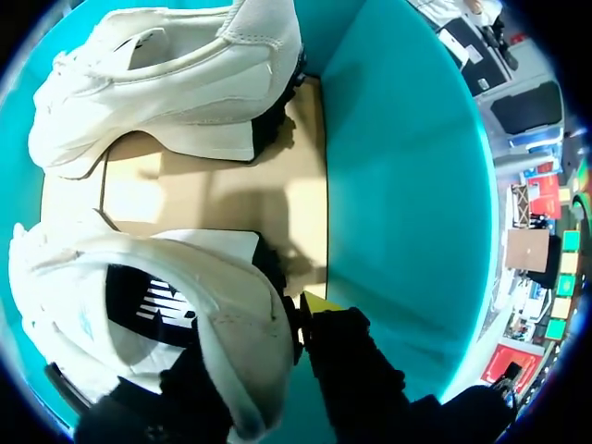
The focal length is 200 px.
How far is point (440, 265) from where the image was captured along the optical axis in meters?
0.057

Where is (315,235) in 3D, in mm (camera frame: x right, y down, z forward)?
(22, 12, 163)

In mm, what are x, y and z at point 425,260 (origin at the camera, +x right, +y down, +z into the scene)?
(57, 16, 67)

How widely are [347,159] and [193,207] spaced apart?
0.399 feet

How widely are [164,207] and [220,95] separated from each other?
0.332 feet

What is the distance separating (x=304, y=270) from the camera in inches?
6.28

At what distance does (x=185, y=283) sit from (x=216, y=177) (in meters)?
0.102

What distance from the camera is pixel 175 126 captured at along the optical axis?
98mm

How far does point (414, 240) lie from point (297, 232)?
0.099 m

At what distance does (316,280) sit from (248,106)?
141 millimetres

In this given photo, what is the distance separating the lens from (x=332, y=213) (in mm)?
156

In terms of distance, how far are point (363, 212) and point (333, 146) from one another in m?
0.069

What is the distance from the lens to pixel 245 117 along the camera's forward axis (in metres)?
0.107

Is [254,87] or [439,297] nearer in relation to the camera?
[439,297]

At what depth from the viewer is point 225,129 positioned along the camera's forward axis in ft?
0.372

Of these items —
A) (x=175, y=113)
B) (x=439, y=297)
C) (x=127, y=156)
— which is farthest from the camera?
(x=127, y=156)

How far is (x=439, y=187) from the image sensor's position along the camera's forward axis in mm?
59

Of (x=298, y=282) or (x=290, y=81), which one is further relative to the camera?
(x=298, y=282)

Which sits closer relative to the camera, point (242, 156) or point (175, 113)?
point (175, 113)

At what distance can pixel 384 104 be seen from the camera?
0.283 ft

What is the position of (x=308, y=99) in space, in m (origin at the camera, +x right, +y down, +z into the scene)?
(0.019, -0.119, 0.165)

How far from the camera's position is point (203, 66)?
0.187 ft

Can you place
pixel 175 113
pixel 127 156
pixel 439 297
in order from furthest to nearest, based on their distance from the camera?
pixel 127 156
pixel 175 113
pixel 439 297
